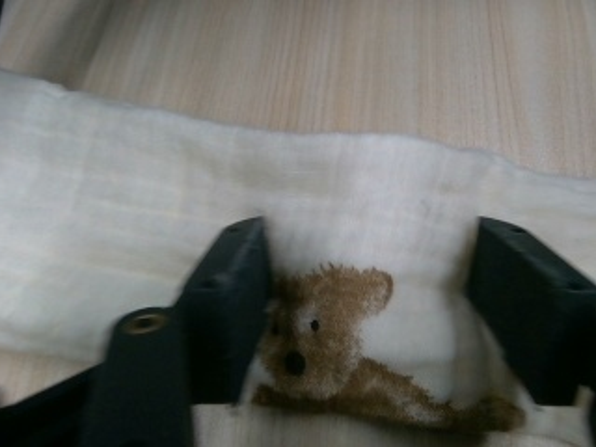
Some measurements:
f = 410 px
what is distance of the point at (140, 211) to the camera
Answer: 11.9 cm
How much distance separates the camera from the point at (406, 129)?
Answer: 13.0 cm
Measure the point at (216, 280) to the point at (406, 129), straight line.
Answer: 8.7 cm
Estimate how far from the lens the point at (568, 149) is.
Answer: 12.2 cm
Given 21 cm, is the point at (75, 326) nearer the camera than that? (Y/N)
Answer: Y
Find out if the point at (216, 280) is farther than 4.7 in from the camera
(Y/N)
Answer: N
